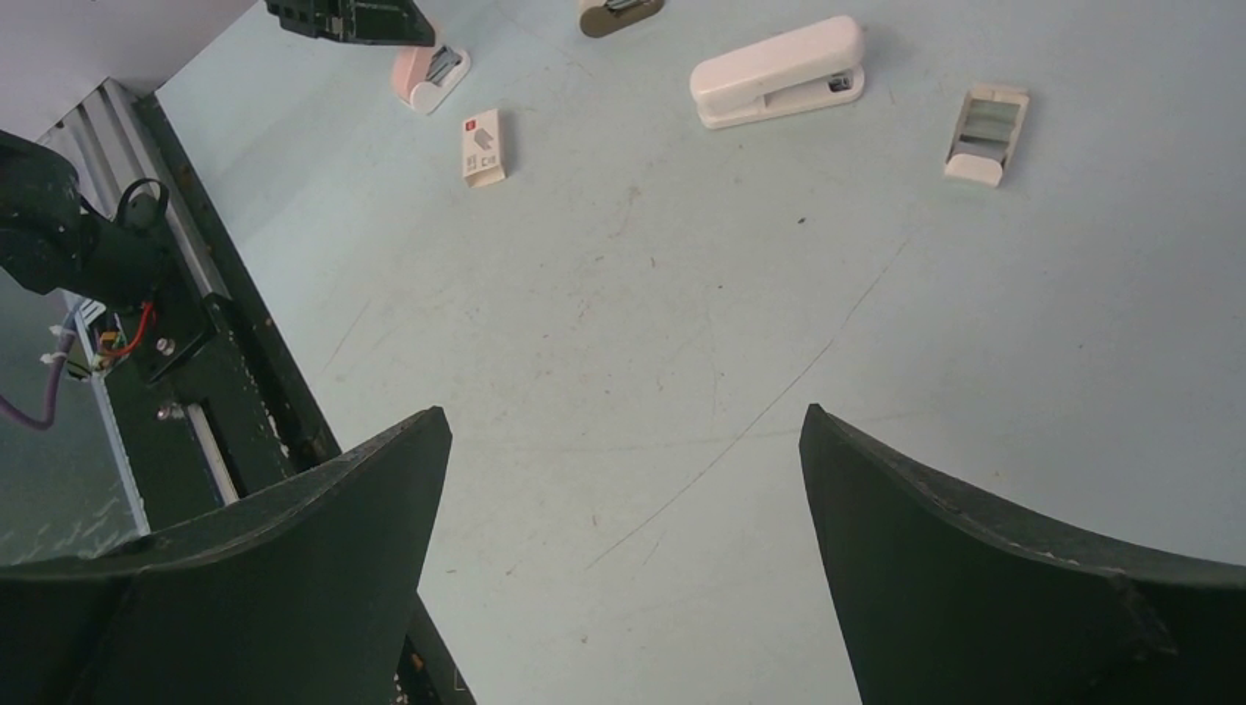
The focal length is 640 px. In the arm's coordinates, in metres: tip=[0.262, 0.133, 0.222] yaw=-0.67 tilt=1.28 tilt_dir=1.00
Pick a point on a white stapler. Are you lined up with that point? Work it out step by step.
White stapler: at (794, 74)
Going straight down, the gripper lands at: (740, 523)
Offset right in the picture ~ 0.054 m
Offset up in the picture ~ 0.256 m
Picture right, in the arm's axes = (cos(yaw), sin(yaw)) = (cos(-0.67), sin(-0.67)) = (0.784, -0.621)
Picture up, in the arm's axes = (-sin(yaw), cos(yaw)) = (0.621, 0.784)
Move = offset right * picture right + offset up * picture up = 0.054 * (0.784, -0.621) + 0.256 * (0.621, 0.784) = (0.201, 0.167) m
Target = tip + move = (0.262, 0.133) + (0.201, 0.167) = (0.463, 0.300) m
Length of the move = sqrt(0.201**2 + 0.167**2) = 0.261 m
Lined up (within 0.02 m)? 0.261 >= 0.02, so no
